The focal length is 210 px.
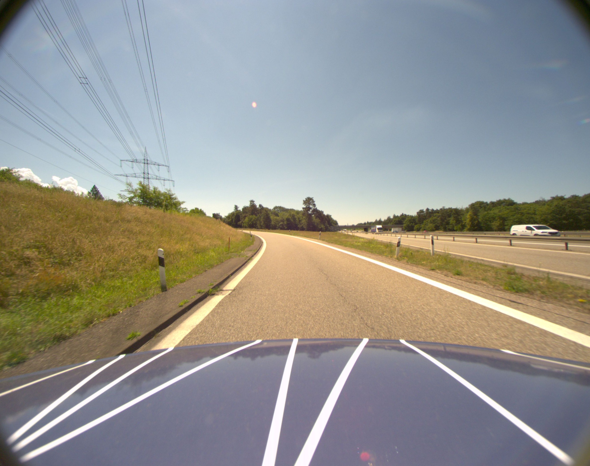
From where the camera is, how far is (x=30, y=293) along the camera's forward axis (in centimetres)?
420

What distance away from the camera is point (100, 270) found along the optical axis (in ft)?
19.6

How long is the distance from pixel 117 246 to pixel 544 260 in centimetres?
1809

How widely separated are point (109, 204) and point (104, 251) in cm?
681

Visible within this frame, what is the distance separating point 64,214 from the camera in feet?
27.5

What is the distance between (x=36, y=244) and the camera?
576cm

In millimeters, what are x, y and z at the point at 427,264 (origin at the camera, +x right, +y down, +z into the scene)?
(5182, 1162, 8181)

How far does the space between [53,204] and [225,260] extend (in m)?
7.20

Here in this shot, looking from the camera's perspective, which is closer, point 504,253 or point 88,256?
point 88,256

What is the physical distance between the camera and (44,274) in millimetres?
5121

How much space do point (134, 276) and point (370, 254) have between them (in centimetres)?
1097

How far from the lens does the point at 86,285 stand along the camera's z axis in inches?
193

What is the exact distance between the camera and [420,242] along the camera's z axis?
76.3ft

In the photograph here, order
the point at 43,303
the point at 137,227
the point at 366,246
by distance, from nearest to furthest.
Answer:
the point at 43,303, the point at 137,227, the point at 366,246

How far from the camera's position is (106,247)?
766 cm

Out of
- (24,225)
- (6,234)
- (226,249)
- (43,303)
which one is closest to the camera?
(43,303)

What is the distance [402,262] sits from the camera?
29.8 feet

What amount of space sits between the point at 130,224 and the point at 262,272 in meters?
8.36

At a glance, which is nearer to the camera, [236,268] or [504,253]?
[236,268]

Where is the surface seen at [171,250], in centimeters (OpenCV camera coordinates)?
(-606, 75, 1011)

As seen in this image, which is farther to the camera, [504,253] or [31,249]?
[504,253]

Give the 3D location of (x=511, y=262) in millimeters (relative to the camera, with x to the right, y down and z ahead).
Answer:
(9544, 1183, 9180)

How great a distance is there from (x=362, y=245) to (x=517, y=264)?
1099 cm
